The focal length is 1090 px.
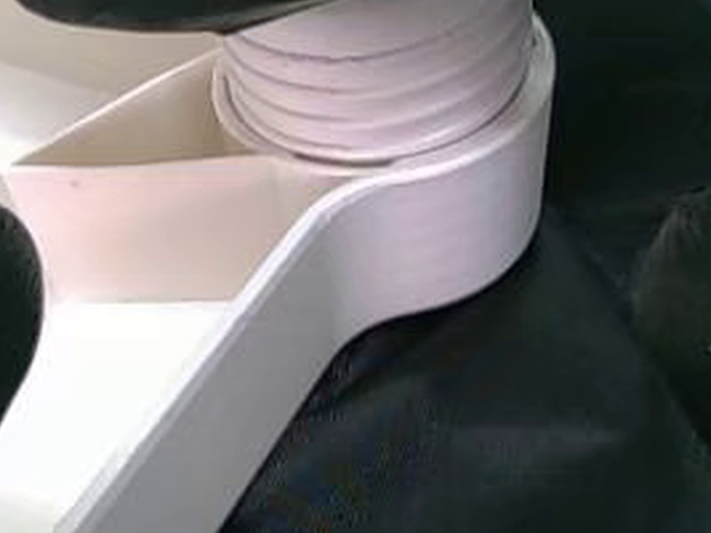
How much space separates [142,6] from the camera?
119 millimetres

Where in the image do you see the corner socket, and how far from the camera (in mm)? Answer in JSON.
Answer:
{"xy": [419, 217], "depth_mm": 186}

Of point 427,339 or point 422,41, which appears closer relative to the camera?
point 422,41

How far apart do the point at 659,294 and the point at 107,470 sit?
83mm

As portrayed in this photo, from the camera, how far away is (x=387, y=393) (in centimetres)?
20.4

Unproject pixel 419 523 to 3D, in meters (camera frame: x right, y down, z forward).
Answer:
(0.010, 0.043, 0.189)

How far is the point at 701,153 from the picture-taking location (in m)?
0.24

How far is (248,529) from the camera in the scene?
19.0cm

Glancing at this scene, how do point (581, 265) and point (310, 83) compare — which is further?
point (581, 265)

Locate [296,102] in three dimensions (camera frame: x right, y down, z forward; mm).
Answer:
(-9, -26, 173)

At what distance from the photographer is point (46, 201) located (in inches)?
7.46

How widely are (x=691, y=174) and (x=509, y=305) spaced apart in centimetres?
5.4

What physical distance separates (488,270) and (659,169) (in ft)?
0.19

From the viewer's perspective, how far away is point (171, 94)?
193 millimetres

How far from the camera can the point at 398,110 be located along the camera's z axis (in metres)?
0.17

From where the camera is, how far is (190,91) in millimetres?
194

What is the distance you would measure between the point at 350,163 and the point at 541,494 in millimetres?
65
